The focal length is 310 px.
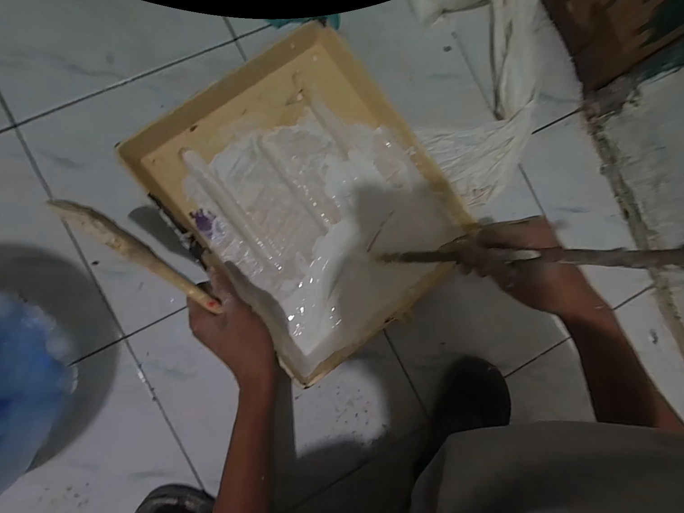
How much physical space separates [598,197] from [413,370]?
396mm

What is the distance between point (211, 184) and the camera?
374 millimetres

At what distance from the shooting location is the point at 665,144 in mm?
411

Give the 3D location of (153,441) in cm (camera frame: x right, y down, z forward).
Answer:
(-24.0, 23.5, 39.1)

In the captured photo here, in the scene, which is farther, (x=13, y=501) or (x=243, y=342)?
(x=13, y=501)

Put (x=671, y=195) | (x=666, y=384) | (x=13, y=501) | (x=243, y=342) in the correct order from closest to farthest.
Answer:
(x=243, y=342) → (x=13, y=501) → (x=671, y=195) → (x=666, y=384)

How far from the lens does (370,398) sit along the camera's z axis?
0.424m

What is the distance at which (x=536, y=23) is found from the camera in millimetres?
467

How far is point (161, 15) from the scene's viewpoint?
0.410 meters

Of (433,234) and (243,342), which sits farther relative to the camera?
(433,234)

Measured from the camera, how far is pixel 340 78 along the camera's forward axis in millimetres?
396

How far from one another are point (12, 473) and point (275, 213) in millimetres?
372

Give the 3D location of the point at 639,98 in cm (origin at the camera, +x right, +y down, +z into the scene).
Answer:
(40.6, -21.6, 42.0)

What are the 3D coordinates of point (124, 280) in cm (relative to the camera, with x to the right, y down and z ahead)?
(-27.4, 3.0, 38.8)

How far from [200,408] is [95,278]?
212 mm

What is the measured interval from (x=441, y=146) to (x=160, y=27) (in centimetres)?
41.0

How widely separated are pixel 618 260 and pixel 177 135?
447 mm

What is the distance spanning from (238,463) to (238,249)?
0.222m

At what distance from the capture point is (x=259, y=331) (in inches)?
12.64

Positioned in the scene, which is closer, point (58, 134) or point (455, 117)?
point (58, 134)

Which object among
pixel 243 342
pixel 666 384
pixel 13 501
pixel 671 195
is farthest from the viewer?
pixel 666 384

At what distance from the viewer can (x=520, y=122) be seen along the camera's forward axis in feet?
1.345

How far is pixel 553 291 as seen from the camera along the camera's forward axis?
0.913ft
